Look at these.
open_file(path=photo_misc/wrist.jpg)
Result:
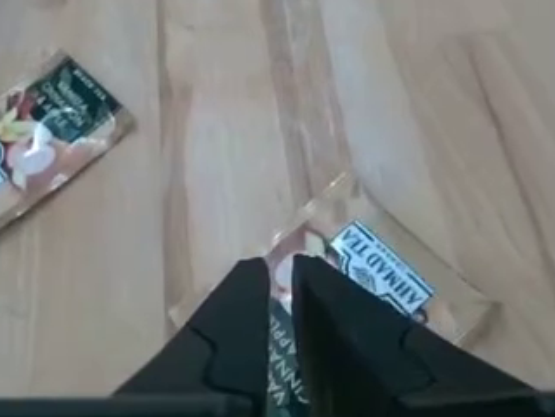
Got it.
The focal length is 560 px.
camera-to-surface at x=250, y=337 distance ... 7 cm
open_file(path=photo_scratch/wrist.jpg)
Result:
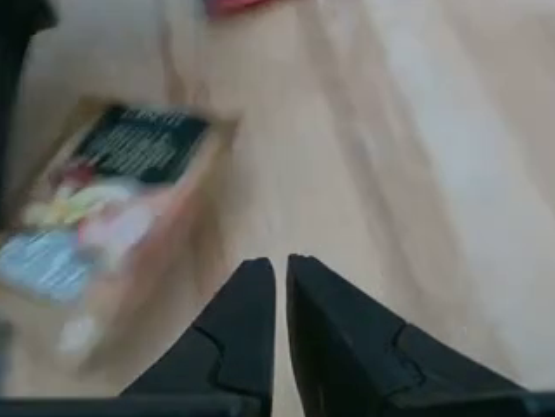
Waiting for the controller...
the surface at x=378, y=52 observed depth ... 18 cm
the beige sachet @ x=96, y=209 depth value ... 16 cm
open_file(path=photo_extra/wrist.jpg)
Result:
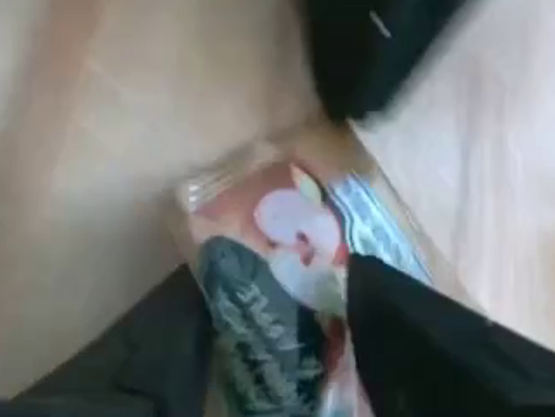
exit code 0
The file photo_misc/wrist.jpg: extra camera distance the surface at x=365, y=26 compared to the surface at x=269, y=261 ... 4 cm
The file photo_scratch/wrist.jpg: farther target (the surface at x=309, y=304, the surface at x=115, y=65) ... the surface at x=115, y=65
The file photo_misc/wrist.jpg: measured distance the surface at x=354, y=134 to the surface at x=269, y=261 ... 6 cm
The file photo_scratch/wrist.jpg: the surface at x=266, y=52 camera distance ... 18 cm
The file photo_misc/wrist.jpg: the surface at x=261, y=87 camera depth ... 22 cm
